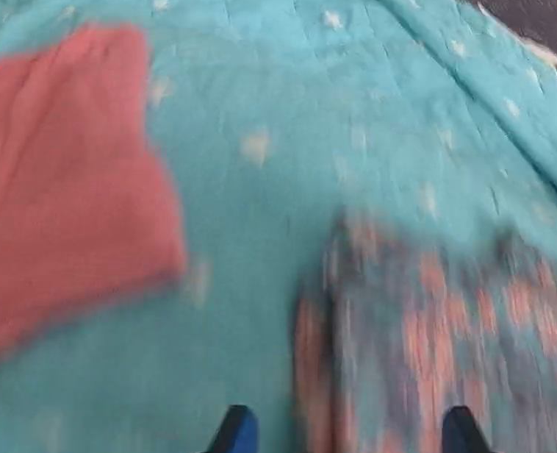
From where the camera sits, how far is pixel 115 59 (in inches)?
12.55

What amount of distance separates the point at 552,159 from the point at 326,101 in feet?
1.244

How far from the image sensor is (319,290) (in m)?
0.219

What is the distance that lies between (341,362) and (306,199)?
12.2 centimetres

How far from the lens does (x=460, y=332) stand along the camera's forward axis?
0.225 meters

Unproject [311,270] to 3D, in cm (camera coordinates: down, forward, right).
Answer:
(2.3, 23.9, 1.8)

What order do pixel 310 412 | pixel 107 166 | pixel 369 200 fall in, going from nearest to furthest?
pixel 310 412
pixel 107 166
pixel 369 200

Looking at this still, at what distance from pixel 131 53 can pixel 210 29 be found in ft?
0.543

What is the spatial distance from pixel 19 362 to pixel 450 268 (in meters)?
0.245

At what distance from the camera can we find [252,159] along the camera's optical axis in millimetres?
302

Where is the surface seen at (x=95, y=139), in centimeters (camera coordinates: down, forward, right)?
(-5.5, 25.6, -11.1)

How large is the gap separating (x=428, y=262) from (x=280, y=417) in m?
0.129

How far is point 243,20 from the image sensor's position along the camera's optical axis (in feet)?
1.665

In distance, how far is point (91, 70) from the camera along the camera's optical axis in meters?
0.309

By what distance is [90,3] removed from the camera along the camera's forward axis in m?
0.437

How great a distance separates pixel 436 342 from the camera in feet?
0.700

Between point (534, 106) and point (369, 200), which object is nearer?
point (369, 200)

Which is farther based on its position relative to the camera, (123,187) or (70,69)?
(70,69)

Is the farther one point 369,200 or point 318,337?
point 369,200

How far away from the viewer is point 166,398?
0.180 meters

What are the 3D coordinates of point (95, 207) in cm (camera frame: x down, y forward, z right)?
(-1.3, 22.7, -9.7)

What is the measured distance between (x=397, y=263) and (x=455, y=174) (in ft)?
0.498

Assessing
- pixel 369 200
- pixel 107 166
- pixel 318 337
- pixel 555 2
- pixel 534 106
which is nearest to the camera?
pixel 318 337
